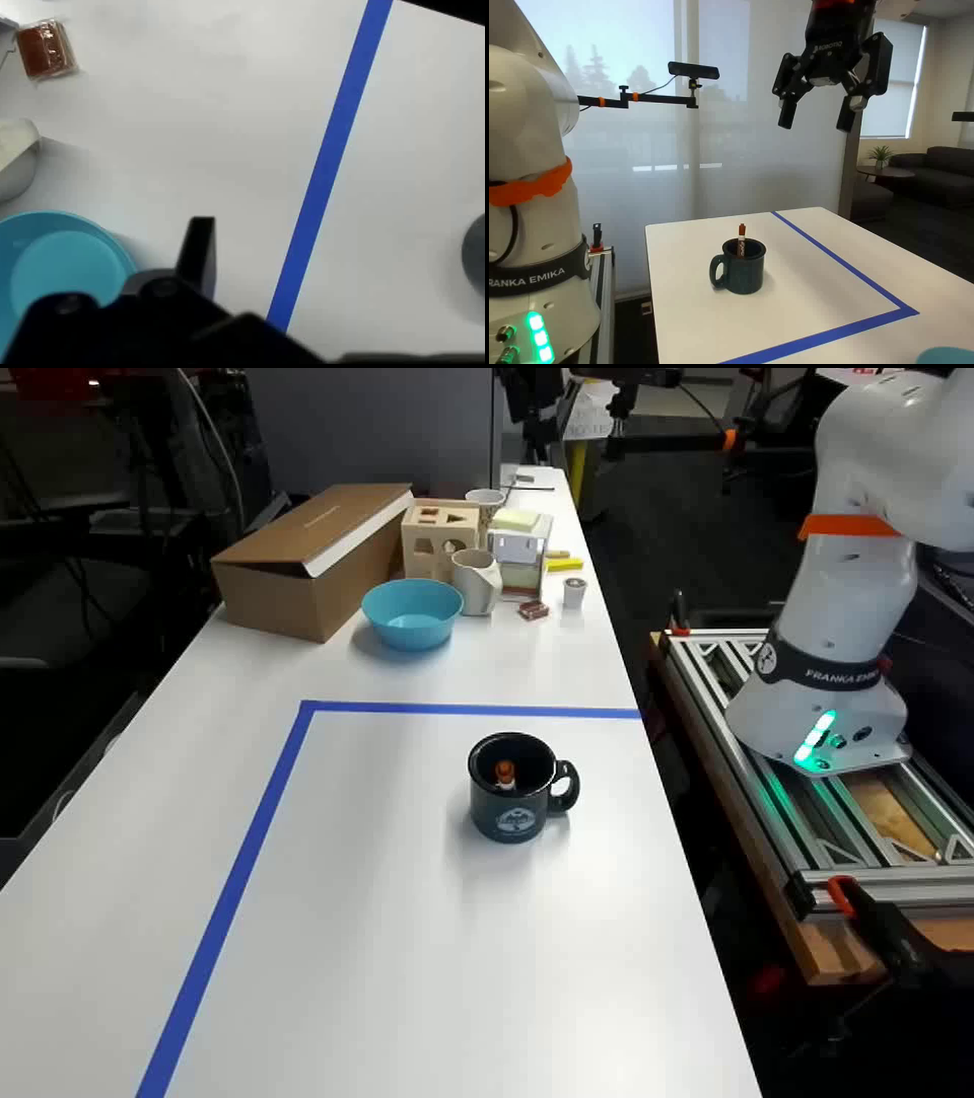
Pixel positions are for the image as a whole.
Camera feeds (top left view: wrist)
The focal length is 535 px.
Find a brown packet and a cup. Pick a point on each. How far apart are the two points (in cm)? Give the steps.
Brown packet: at (45, 49), depth ≈ 53.7 cm
Cup: at (482, 250), depth ≈ 48.6 cm
Gap across the image ≈ 46.0 cm
Depth gap = 53.7 - 48.6 = 5.1 cm
Distance = sqrt(gap across the image^2 + depth gap^2) = sqrt(46.0^2 + 5.1^2) = 46.3 cm
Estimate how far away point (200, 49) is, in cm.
53.1
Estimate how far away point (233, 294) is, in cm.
54.4
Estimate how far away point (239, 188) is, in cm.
53.7
